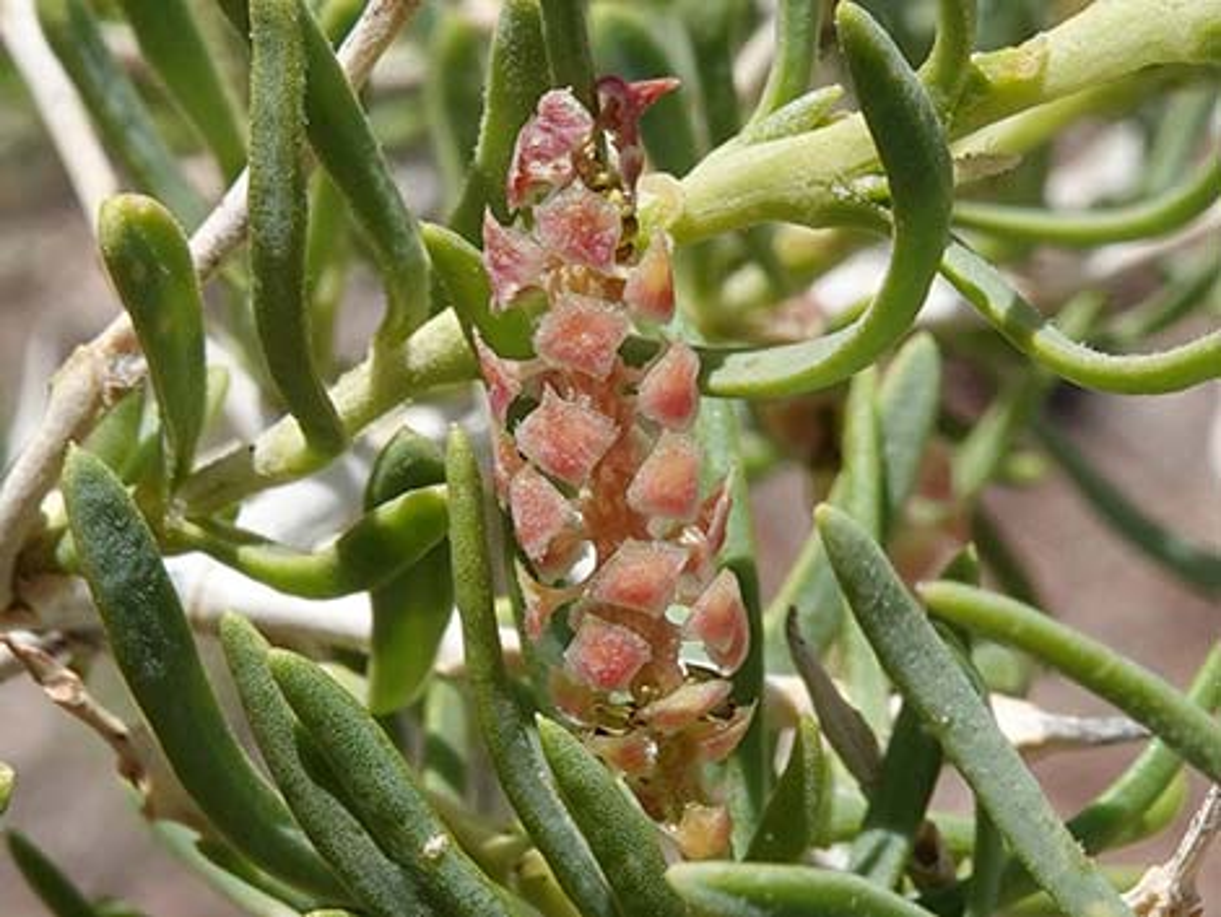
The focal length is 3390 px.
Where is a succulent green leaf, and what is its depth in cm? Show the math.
Pixel: (177, 674)
Edges: (68, 455), (318, 892)
Span in the image = sqrt((318 - 68)^2 + (892 - 455)^2) = 503 px
Physical span: about 1.7 cm
Distance = focal length * physical span / span in the image = 3390 * 1.7 / 503 = 11.5 cm
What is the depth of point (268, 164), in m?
0.11
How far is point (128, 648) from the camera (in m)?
0.11
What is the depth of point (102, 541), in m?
0.11
